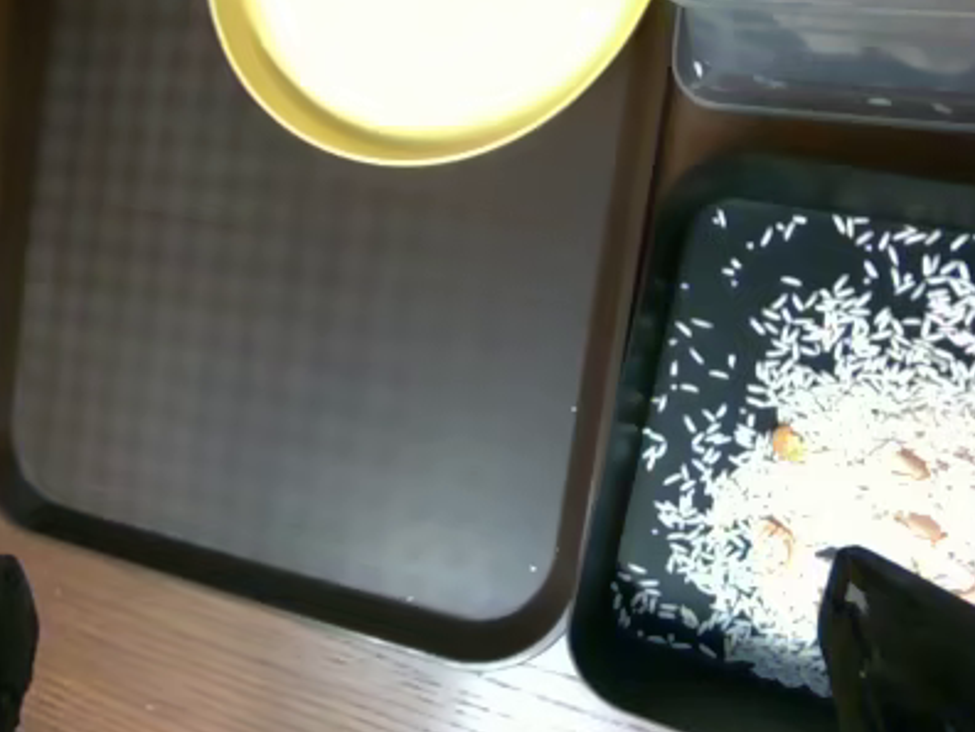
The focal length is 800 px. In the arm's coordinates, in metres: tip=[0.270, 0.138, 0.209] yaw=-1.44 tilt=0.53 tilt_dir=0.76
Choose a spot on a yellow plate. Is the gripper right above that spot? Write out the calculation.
Yellow plate: pixel (427, 11)
Spot straight below the gripper: (600, 426)
Error right in the picture ≈ -0.069 m
Error up in the picture ≈ 0.160 m
Picture right, in the arm's axes = (cos(yaw), sin(yaw)) = (cos(-1.44), sin(-1.44)) = (0.130, -0.991)
Picture up, in the arm's axes = (-sin(yaw), cos(yaw)) = (0.991, 0.130)
Move = error right * picture right + error up * picture up = -0.069 * (0.130, -0.991) + 0.160 * (0.991, 0.130) = (0.150, 0.089) m
New position = tip + move = (0.270, 0.138) + (0.150, 0.089) = (0.420, 0.227) m
Distance to move = sqrt(0.150^2 + 0.089^2) = 0.174 m
Lined up (within 0.02 m)? 0.174 >= 0.02, so no
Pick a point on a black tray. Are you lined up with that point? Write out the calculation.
Black tray: pixel (301, 361)
Spot straight below the gripper: (600, 426)
Error right in the picture ≈ -0.125 m
Error up in the picture ≈ 0.021 m
Picture right, in the arm's axes = (cos(yaw), sin(yaw)) = (cos(-1.44), sin(-1.44)) = (0.130, -0.991)
Picture up, in the arm's axes = (-sin(yaw), cos(yaw)) = (0.991, 0.130)
Move = error right * picture right + error up * picture up = -0.125 * (0.130, -0.991) + 0.021 * (0.991, 0.130) = (0.005, 0.127) m
New position = tip + move = (0.270, 0.138) + (0.005, 0.127) = (0.275, 0.265) m
Distance to move = sqrt(0.005^2 + 0.127^2) = 0.127 m
Lined up (within 0.02 m)? 0.127 >= 0.02, so no
